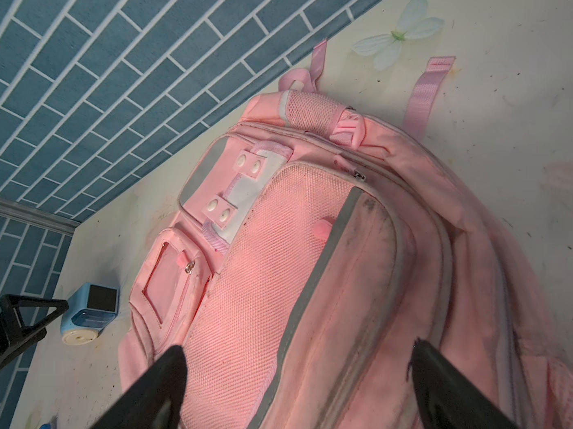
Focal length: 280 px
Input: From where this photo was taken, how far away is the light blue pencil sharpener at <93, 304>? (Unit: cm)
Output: Roughly 45.2 centimeters.
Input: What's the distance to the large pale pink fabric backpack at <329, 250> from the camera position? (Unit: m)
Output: About 0.190 meters.
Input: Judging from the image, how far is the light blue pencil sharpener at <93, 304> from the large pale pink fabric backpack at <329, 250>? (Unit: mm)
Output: ~459 millimeters
